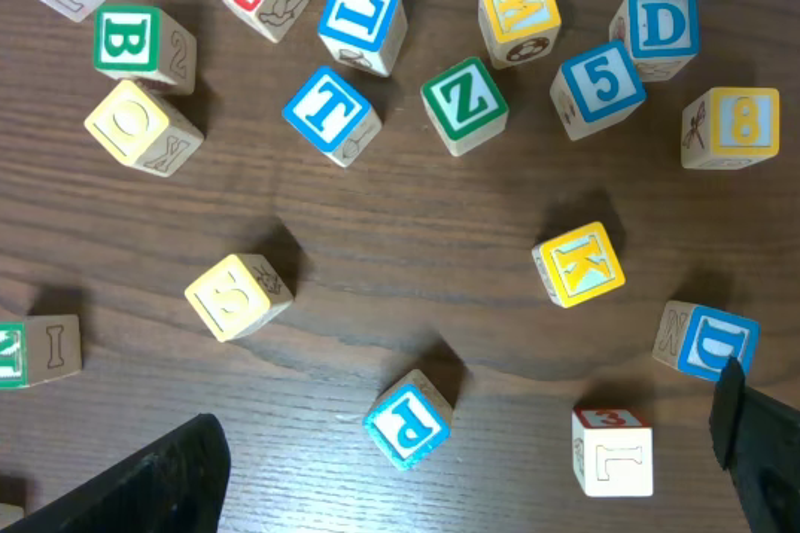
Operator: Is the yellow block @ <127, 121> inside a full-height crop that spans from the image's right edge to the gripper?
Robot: no
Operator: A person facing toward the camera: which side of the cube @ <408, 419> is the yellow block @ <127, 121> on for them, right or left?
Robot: right
